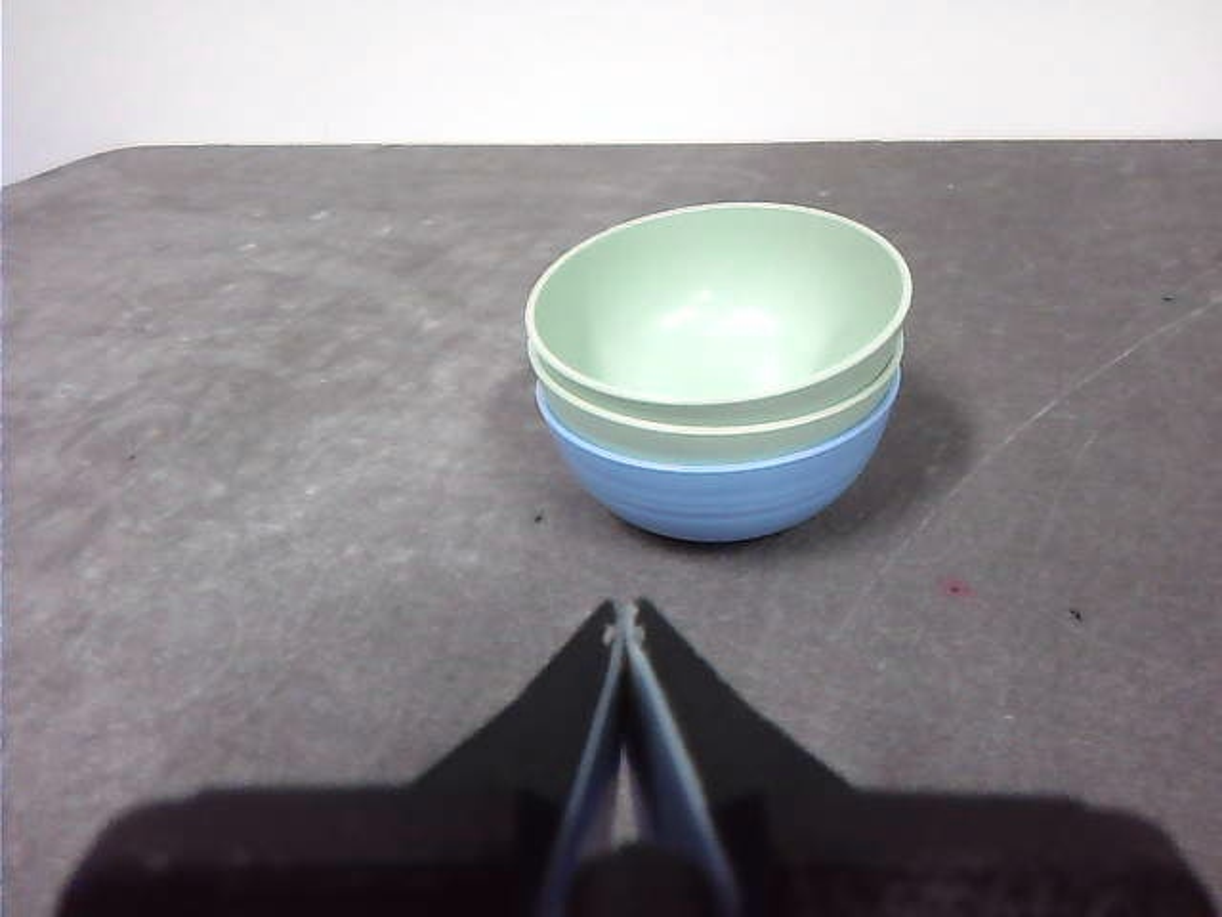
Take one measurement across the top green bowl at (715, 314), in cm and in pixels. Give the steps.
Actual size ≈ 12.6 cm
Edge pixels: (527, 314), (904, 314)
Size in the image = 904 − 527 = 377 px
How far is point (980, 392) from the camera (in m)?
0.392
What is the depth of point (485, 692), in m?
0.279
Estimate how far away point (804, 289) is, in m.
0.339
